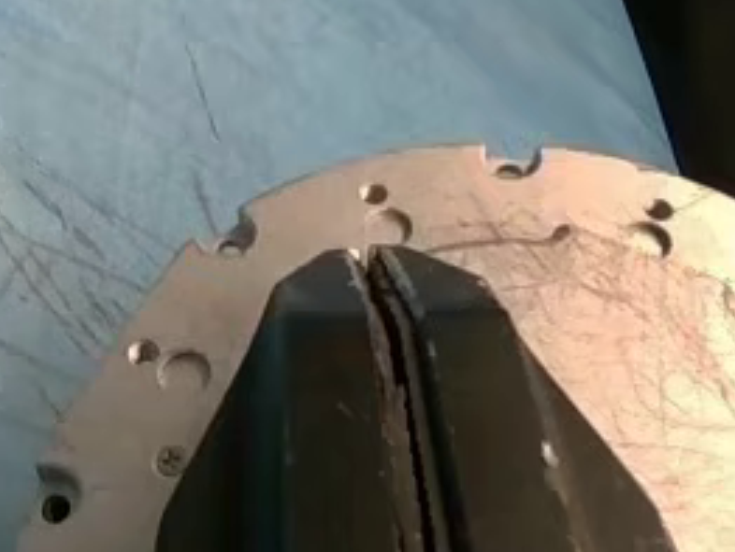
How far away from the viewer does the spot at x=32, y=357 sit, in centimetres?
About 16.6 centimetres.

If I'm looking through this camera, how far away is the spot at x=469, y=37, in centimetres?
Somewhere near 32.0 centimetres.

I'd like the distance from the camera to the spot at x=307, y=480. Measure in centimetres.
6.7 centimetres.

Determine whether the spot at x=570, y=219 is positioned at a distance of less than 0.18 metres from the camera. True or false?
True

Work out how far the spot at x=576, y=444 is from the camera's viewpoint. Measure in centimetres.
I'd estimate 7.5 centimetres.

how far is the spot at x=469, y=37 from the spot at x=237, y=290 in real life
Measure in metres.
Estimated: 0.225 metres.

